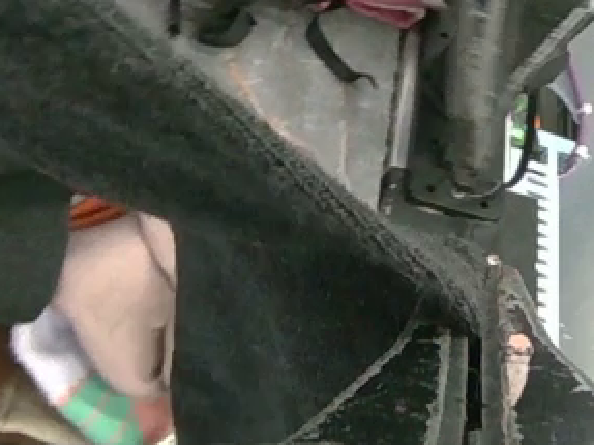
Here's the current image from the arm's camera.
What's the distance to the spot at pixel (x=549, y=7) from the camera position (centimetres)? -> approx. 18.5 centimetres
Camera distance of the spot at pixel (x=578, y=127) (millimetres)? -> approx. 667 millimetres
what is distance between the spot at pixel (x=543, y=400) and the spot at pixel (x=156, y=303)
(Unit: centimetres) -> approx. 34.3 centimetres
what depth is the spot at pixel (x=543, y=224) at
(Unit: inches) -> approx. 24.4 inches
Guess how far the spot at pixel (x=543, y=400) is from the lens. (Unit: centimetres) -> approx. 8.6 centimetres
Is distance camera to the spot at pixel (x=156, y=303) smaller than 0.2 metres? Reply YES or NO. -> NO
